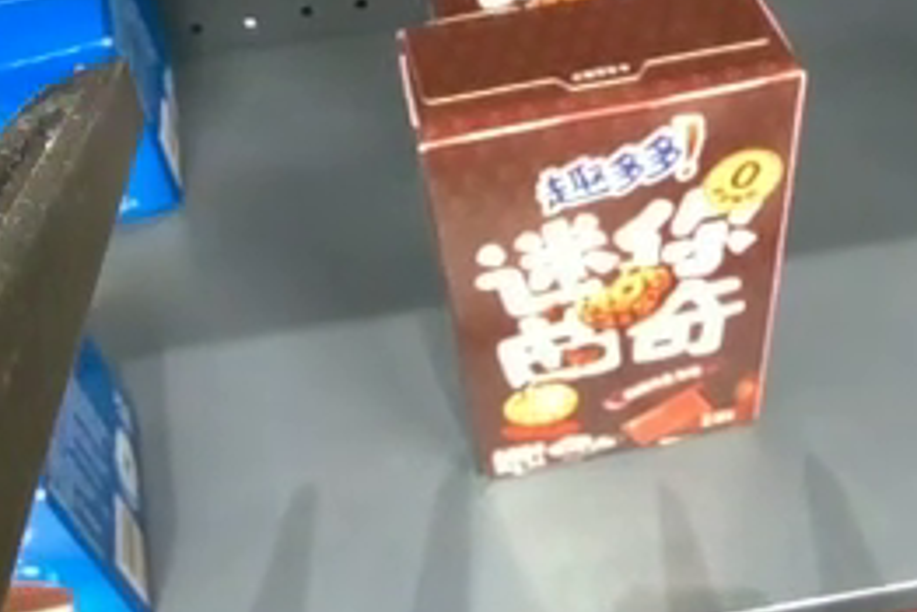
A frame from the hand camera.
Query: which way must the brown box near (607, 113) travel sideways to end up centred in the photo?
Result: left
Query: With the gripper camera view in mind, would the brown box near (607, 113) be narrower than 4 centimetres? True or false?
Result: false
